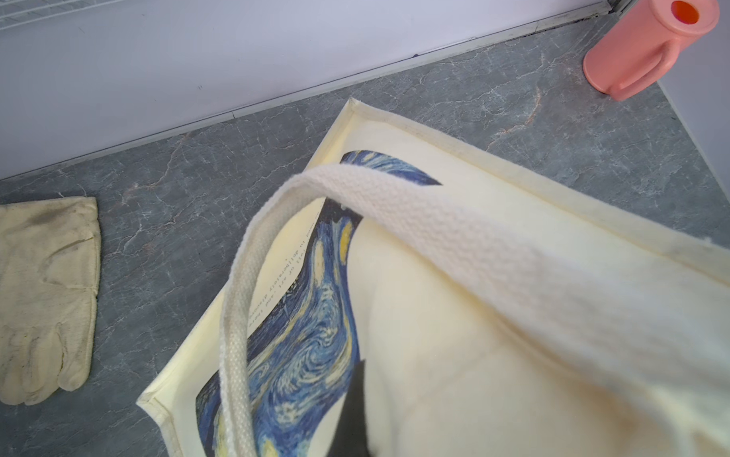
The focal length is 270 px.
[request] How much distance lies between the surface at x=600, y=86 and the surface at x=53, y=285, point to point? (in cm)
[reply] About 89.6 cm apart.
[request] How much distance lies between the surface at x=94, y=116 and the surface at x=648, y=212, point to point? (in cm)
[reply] About 84.9 cm apart.
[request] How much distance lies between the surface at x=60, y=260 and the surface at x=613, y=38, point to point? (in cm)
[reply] About 88.0 cm apart.
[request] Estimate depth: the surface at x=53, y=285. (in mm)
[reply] It's about 366 mm away.
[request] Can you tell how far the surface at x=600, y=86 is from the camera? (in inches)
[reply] That's 18.2 in.
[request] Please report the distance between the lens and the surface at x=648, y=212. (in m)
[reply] It's 0.428 m away.
